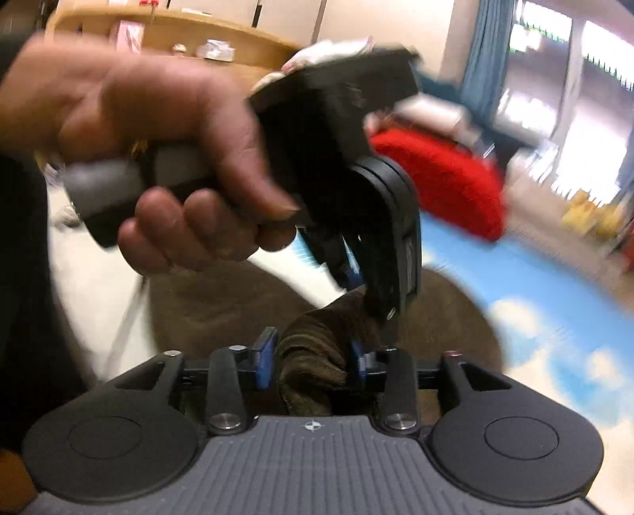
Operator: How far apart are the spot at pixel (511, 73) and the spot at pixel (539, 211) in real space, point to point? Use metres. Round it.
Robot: 1.38 m
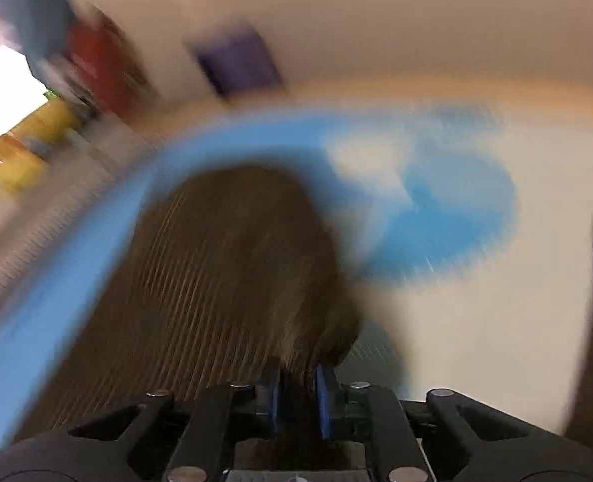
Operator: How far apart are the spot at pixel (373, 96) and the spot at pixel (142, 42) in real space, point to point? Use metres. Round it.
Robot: 0.94 m
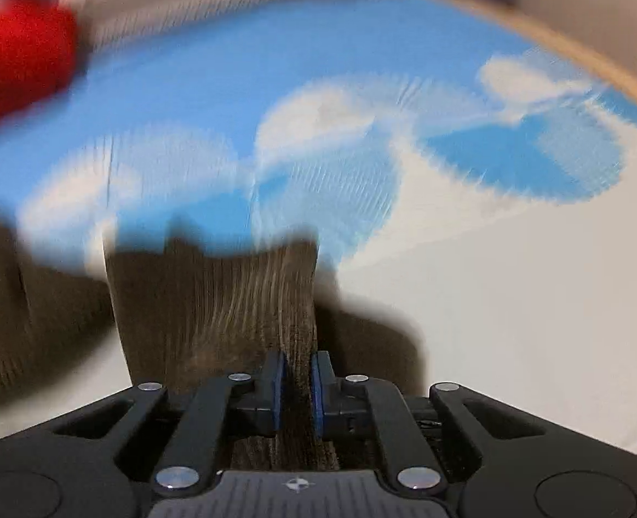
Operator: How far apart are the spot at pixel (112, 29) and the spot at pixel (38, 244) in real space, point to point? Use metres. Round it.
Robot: 1.00 m
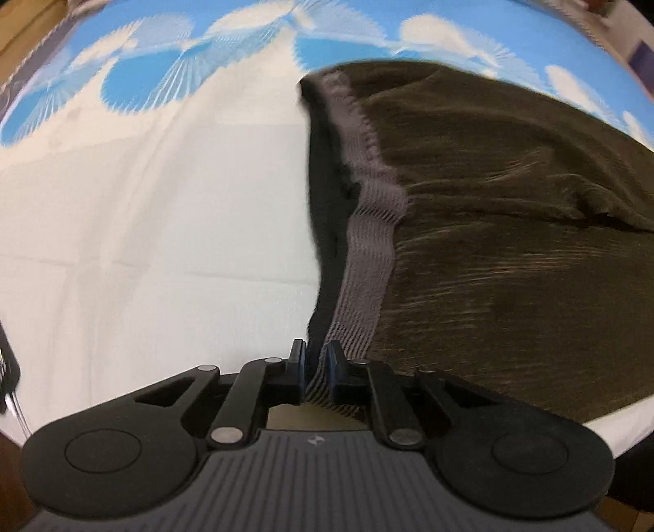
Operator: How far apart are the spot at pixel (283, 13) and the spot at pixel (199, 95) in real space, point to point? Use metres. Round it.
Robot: 0.24 m
